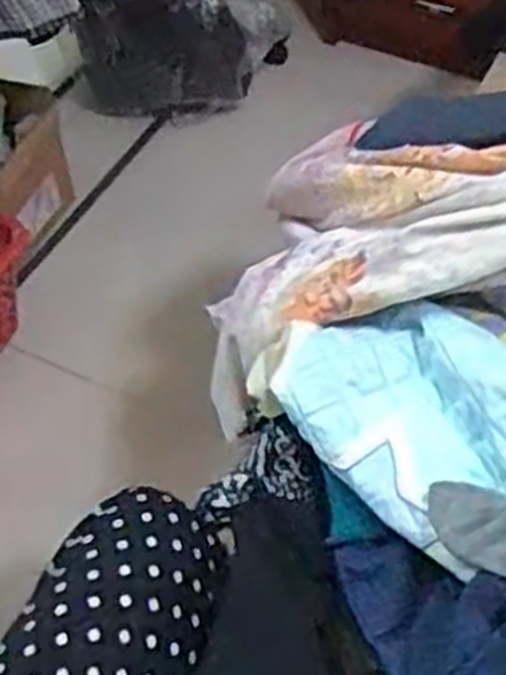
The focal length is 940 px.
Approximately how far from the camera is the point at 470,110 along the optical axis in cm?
77.4

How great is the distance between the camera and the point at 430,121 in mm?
795

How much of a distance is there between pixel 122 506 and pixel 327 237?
0.907 ft

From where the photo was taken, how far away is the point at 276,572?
72.5cm

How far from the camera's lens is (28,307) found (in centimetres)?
140.8

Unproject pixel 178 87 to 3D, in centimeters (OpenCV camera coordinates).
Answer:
(-12.9, -43.3, 160.3)

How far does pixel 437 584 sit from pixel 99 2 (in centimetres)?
115.6

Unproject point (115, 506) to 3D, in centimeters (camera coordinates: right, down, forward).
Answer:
(-10.2, 12.5, 72.8)

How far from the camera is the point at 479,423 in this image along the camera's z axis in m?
0.666

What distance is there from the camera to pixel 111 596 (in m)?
0.652

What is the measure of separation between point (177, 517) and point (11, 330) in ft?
2.275

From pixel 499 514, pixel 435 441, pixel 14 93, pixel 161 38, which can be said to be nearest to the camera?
pixel 499 514

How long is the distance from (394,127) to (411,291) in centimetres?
18.8

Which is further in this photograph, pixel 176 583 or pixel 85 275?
pixel 85 275

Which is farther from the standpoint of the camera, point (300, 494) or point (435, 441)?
point (300, 494)

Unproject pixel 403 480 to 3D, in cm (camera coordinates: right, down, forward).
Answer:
(10.7, 10.0, 67.1)

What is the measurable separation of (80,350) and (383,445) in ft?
2.615

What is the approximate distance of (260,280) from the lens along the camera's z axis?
2.711ft

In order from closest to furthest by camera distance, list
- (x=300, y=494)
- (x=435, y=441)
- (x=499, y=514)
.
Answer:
(x=499, y=514) < (x=435, y=441) < (x=300, y=494)

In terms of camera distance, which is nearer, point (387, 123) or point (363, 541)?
point (363, 541)

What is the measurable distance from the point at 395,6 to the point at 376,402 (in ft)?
3.884

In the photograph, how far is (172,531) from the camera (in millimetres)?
705

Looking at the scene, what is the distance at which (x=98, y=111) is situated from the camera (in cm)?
163.1
